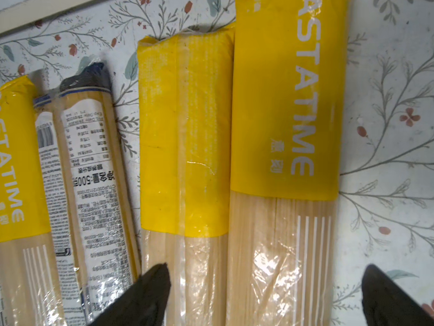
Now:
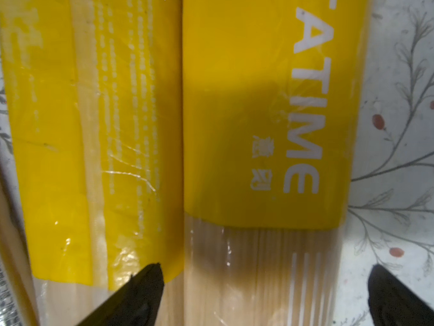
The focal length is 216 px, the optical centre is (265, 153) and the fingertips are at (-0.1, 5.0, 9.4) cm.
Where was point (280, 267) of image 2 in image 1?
[290, 224]
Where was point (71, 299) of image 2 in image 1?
[161, 243]
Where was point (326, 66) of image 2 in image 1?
[314, 96]
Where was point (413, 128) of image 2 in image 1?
[388, 135]
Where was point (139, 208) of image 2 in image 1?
[204, 185]
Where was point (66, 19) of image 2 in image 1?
[174, 80]
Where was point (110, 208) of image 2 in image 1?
[189, 184]
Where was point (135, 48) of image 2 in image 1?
[207, 93]
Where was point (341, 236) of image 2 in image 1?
[338, 214]
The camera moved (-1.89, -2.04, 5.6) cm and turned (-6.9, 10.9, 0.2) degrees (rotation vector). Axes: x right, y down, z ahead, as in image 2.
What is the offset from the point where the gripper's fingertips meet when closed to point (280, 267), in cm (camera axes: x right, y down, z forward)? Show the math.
In image 1: (290, 224)
Lens distortion: small
Without the rotation = (290, 224) rotated by (6.9, -10.9, -0.2) degrees = (249, 196)
Disparity in y = 196 − 267 = -71 px
Pixels from centre = 196 − 153 = 43 px
Depth = (focal length × move down − pixels from centre × move ahead) / disparity = (216 × (-2.04) − 43 × 5.6) / (-71) = (-440.64 − 240.8) / (-71) = -681.44 / (-71) = 9.6 cm
Right of the camera ≈ 0.7 cm
Down from the camera ≈ 4.8 cm
Offset = (right, down, depth) − fingertips = (0.7, 4.8, 9.6) − (-0.1, 5.0, 9.4) = (0.8, -0.2, 0.2) cm
Between the fingers? yes
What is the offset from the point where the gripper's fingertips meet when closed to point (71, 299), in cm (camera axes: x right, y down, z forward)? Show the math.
In image 1: (161, 243)
Lens distortion: small
Without the rotation = (161, 243) rotated by (6.9, -10.9, -0.2) degrees = (111, 223)
Disparity in y = 223 − 299 = -76 px
Pixels from centre = 223 − 153 = 70 px
Depth = (focal length × move down − pixels from centre × move ahead) / disparity = (216 × (-2.04) − 70 × 5.6) / (-76) = (-440.64 − 392) / (-76) = -832.64 / (-76) = 11.0 cm
Right of the camera ≈ -9.9 cm
Down from the camera ≈ 7.0 cm
Offset = (right, down, depth) − fingertips = (-9.9, 7.0, 11.0) − (-0.1, 5.0, 9.4) = (-9.8, 2.0, 1.6) cm
Between the fingers? no
